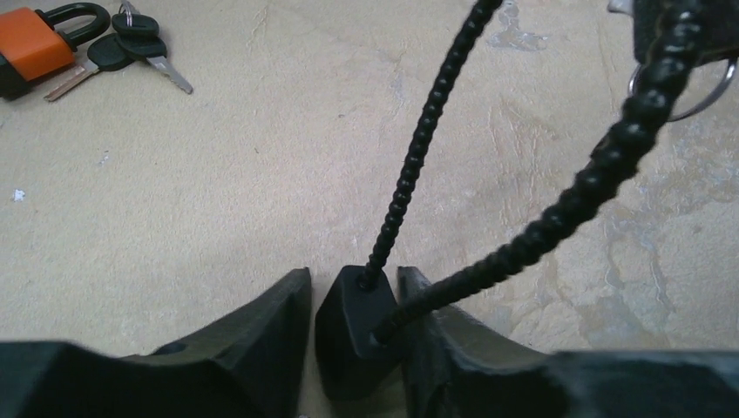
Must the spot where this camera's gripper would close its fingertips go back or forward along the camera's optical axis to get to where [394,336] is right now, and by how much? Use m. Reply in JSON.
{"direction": "back", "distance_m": 0.044}

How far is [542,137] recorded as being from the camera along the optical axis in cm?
18.9

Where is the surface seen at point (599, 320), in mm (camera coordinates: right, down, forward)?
(89, 43, 147)

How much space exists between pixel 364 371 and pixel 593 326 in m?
0.10

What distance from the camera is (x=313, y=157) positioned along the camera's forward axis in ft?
0.59

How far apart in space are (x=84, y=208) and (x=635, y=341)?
23.9 centimetres

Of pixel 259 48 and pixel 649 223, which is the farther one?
pixel 259 48

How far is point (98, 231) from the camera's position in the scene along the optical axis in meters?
0.16

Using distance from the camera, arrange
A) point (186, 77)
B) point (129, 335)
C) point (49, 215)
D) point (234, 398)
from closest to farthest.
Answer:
point (234, 398) → point (129, 335) → point (49, 215) → point (186, 77)

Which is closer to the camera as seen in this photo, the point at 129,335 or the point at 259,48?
the point at 129,335

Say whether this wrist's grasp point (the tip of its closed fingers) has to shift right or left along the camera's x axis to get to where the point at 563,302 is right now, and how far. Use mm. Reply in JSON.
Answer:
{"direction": "right", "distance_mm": 84}

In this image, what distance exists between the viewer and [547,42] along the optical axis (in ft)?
0.73

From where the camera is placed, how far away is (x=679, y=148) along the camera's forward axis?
0.614 ft

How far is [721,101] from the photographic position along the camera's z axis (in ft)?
0.67

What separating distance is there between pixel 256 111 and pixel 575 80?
0.577ft

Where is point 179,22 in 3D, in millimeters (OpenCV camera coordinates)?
(-119, -116, 226)

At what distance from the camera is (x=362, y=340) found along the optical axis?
0.10 meters

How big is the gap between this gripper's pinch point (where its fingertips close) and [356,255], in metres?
0.01

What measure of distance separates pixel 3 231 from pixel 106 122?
6.6cm

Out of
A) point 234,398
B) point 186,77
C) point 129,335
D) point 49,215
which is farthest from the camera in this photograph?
point 186,77

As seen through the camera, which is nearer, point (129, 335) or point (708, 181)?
point (129, 335)

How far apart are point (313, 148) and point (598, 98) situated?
0.16 meters

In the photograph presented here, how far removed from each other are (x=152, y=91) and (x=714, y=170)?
28.9 cm

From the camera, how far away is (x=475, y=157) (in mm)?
183

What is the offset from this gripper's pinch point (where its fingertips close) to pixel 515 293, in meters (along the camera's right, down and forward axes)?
(0.065, 0.008, 0.004)

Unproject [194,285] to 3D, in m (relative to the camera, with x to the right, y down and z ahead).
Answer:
(-0.073, 0.029, 0.151)

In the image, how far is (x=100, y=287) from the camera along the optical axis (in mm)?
150
